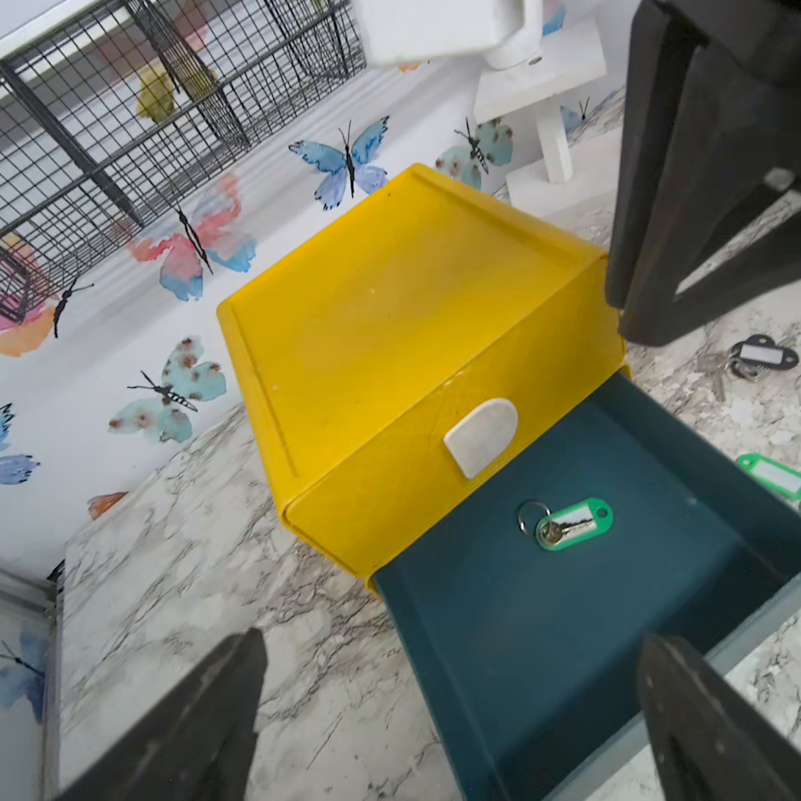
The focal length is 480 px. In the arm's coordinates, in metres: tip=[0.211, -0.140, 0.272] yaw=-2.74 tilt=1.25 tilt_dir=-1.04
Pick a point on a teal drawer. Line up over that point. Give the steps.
Teal drawer: at (523, 625)
Where the gripper would land: (575, 757)
Gap right in the picture: about -0.027 m
Gap up in the picture: about 0.065 m
Picture right, in the arm's axes = (cos(yaw), sin(yaw)) = (cos(-2.74), sin(-2.74)) = (-0.920, -0.391)
Picture up, in the arm's axes = (-sin(yaw), cos(yaw)) = (0.391, -0.920)
Move = gap right * picture right + gap up * picture up = -0.027 * (-0.920, -0.391) + 0.065 * (0.391, -0.920) = (0.050, -0.049) m
New position = tip + move = (0.211, -0.140) + (0.050, -0.049) = (0.261, -0.189) m
Length of the move = sqrt(0.050^2 + (-0.049)^2) = 0.070 m
Lined up already (within 0.02 m)? 0.070 >= 0.02, so no
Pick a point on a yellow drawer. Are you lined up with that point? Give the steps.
Yellow drawer: at (438, 306)
Where the gripper would land: (575, 757)
Gap right in the picture: about -0.021 m
Gap up in the picture: about 0.164 m
Picture right, in the arm's axes = (cos(yaw), sin(yaw)) = (cos(-2.74), sin(-2.74)) = (-0.920, -0.391)
Picture up, in the arm's axes = (-sin(yaw), cos(yaw)) = (0.391, -0.920)
Move = gap right * picture right + gap up * picture up = -0.021 * (-0.920, -0.391) + 0.164 * (0.391, -0.920) = (0.083, -0.143) m
New position = tip + move = (0.211, -0.140) + (0.083, -0.143) = (0.294, -0.283) m
Length of the move = sqrt(0.083^2 + (-0.143)^2) = 0.165 m
Lined up (within 0.02 m)? 0.165 >= 0.02, so no
